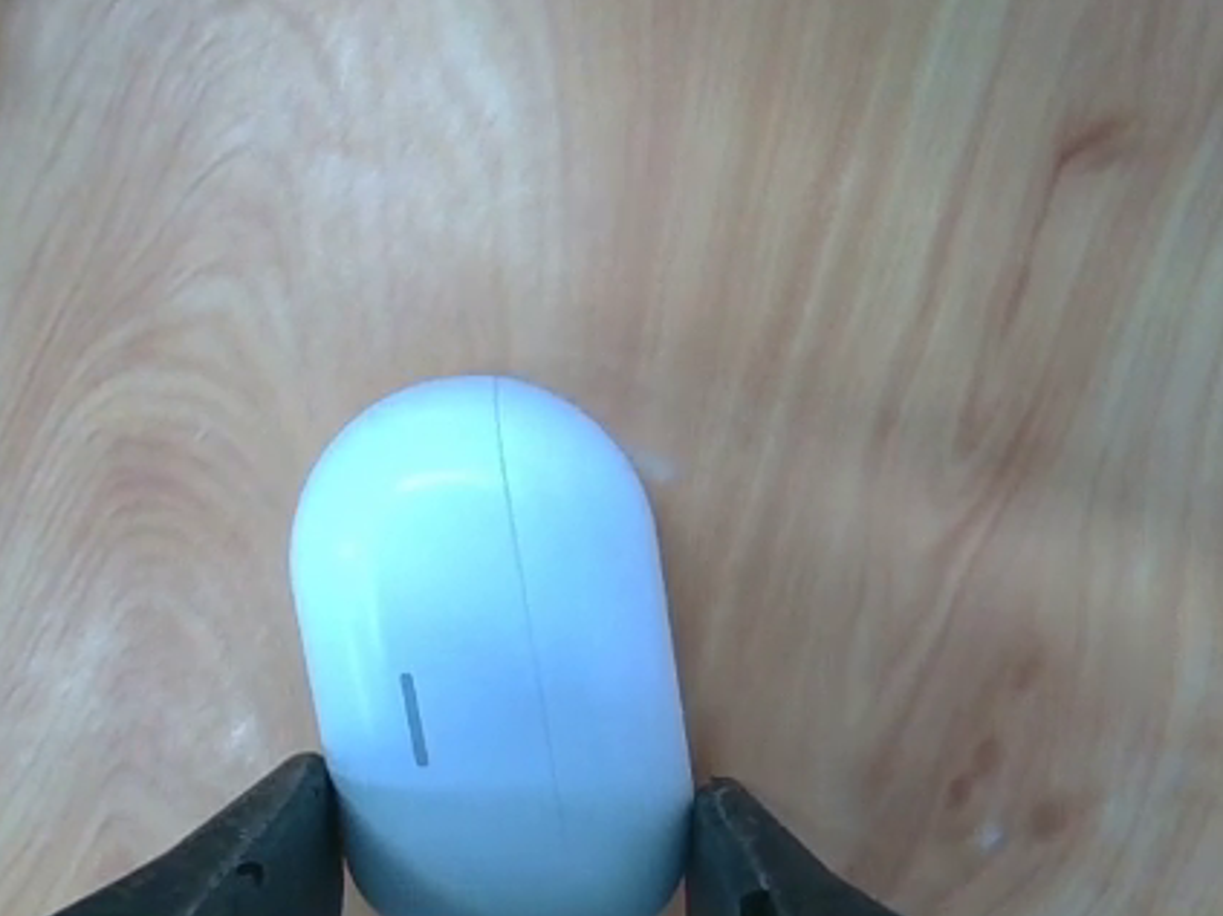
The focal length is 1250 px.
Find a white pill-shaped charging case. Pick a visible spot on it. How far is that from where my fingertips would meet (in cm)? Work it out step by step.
Where the fingertips would meet: at (513, 797), depth ~ 14.9 cm
White pill-shaped charging case: at (492, 654), depth ~ 12.7 cm
Forward = object depth - fingertip depth = 12.7 - 14.9 = -2.2 cm
Right of the fingertips ~ -0.1 cm
Down from the fingertips ~ -1.7 cm
Distance = sqrt(forward**2 + right**2 + down**2) = sqrt((-2.2)**2 + (-0.1)**2 + (-1.7)**2) = 2.8 cm
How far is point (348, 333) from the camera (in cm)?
14.5
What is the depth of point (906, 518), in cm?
14.6
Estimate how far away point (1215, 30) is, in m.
0.136
